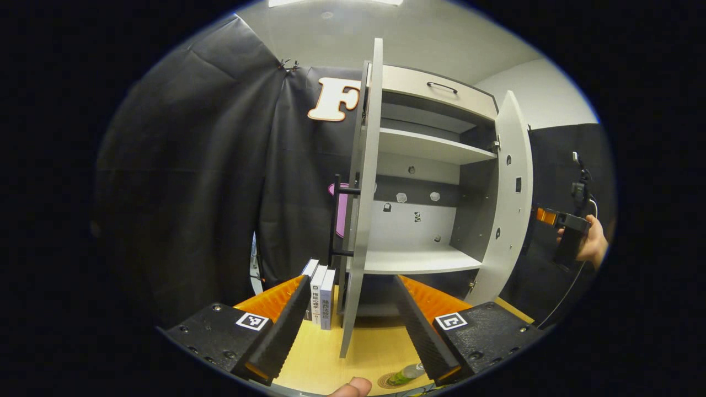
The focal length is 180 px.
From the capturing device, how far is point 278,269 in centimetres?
76.6

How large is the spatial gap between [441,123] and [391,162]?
296 millimetres

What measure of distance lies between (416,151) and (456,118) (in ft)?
0.76

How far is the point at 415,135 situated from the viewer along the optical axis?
1.499ft

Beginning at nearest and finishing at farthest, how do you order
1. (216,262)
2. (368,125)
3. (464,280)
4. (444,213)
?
(368,125), (216,262), (464,280), (444,213)

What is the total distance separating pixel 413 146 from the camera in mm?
541

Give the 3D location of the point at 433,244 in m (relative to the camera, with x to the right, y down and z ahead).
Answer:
(0.368, 0.223, 0.718)

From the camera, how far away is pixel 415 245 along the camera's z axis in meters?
0.71

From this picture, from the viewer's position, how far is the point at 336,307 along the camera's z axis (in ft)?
1.83

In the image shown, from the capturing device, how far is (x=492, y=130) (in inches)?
17.03

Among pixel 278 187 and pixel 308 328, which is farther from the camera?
pixel 278 187

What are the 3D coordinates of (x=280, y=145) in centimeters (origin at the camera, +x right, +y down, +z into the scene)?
(-33.1, -29.4, 72.9)

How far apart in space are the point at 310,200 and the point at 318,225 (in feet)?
0.44

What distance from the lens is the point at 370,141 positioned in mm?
187

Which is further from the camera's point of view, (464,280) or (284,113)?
(284,113)

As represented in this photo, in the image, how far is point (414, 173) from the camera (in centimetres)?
68.3

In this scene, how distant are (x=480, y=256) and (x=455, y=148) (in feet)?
1.43

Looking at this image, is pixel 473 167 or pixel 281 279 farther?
pixel 281 279

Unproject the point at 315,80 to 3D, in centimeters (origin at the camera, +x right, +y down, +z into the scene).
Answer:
(-19.3, -71.6, 70.3)

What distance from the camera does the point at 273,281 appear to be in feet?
2.45

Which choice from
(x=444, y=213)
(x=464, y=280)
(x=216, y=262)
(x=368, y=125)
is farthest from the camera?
(x=444, y=213)

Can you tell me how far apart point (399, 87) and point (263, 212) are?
75.1 centimetres

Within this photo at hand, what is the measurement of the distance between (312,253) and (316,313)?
1.175 feet
